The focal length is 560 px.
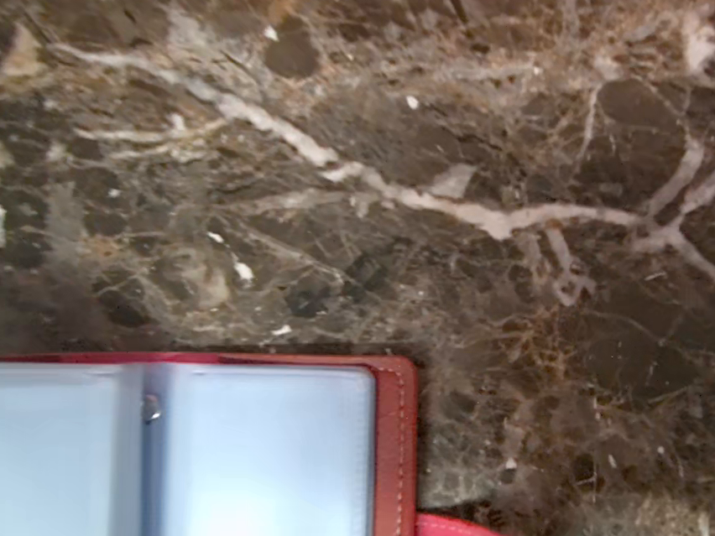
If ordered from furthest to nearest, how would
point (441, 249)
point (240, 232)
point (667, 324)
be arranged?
1. point (240, 232)
2. point (441, 249)
3. point (667, 324)

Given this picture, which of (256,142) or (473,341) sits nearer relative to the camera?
(473,341)

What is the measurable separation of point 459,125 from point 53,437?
129 millimetres

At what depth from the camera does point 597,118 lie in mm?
148

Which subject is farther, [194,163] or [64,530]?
[194,163]

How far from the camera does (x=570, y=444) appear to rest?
0.467 feet

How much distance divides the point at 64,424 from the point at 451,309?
102 mm

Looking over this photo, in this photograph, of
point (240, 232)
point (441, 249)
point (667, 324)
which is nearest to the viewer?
point (667, 324)

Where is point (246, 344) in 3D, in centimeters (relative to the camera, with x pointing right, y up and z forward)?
(-3.0, -2.2, 17.8)

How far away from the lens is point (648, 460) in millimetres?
135

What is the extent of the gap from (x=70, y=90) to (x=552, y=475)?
0.179 meters

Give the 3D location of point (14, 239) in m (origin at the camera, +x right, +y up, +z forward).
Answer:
(-0.099, 0.006, 0.206)

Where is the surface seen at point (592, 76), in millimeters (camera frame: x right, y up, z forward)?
(65, 49, 149)

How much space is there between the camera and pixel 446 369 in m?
0.156

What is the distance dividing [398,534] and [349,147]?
102 mm

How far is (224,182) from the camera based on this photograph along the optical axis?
0.184 m

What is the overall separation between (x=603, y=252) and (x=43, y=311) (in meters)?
0.168

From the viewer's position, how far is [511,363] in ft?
0.492

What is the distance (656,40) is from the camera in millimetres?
144

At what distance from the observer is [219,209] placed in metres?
0.184

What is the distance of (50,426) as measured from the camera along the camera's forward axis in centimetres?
16.4

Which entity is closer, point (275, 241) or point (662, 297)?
point (662, 297)

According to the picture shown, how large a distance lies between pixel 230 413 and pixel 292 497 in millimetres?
28
